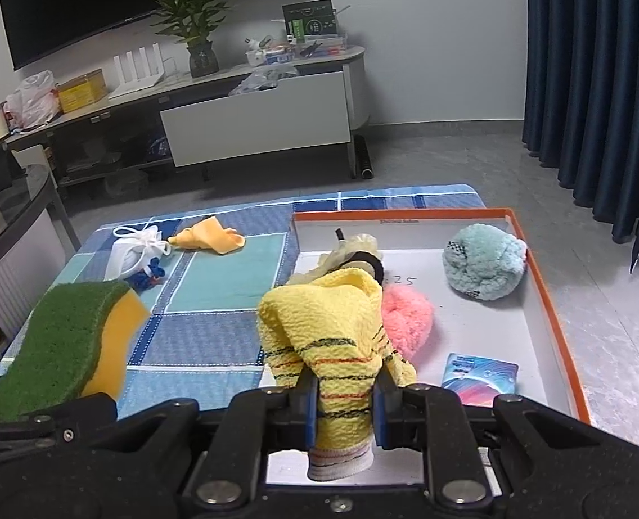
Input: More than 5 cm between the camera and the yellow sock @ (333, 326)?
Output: yep
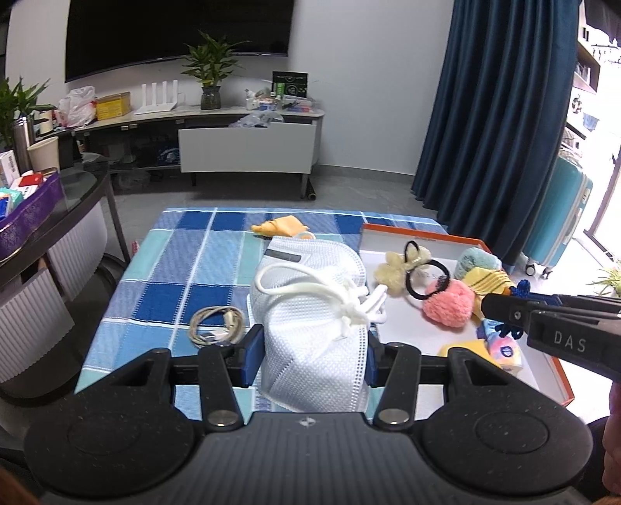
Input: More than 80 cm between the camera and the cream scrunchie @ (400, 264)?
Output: nope
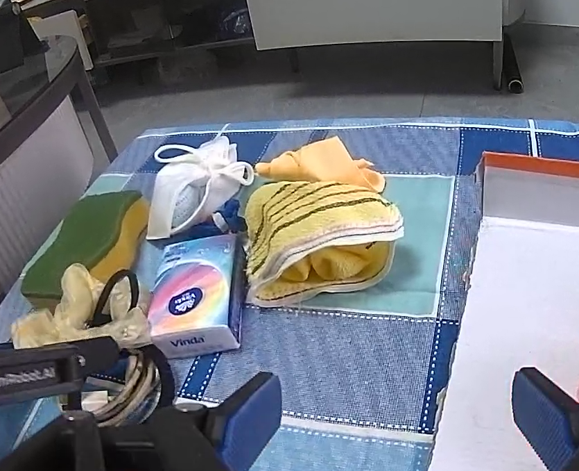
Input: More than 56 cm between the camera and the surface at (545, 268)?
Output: nope
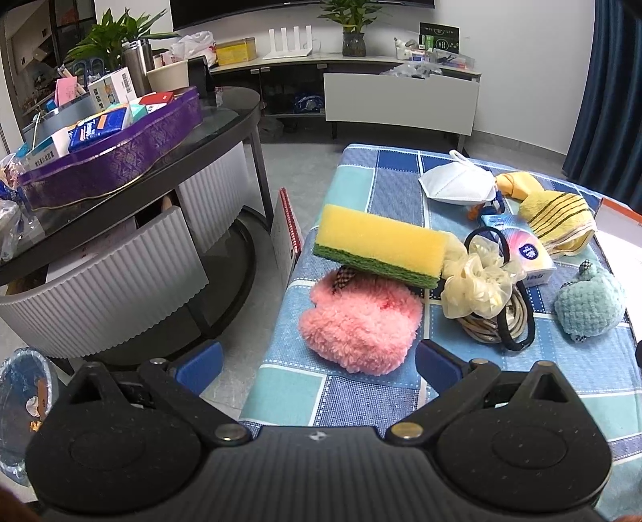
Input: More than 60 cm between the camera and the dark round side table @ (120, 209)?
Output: nope
